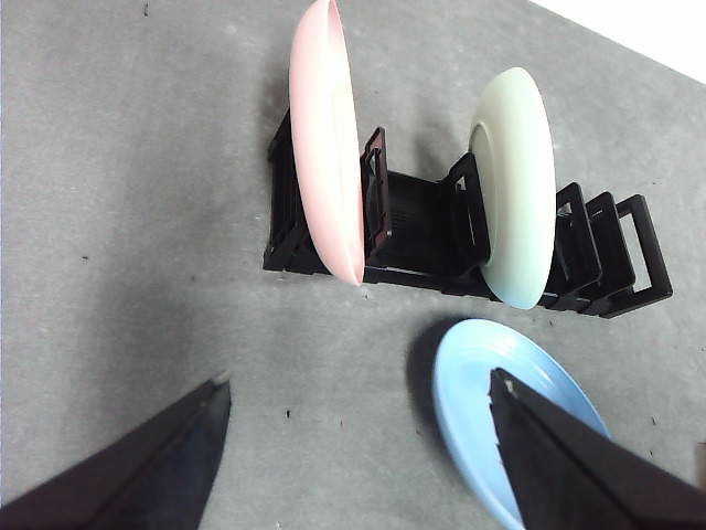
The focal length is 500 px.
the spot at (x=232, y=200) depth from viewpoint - 416 mm
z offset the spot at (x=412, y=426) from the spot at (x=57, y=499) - 335 mm
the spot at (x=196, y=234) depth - 391 mm
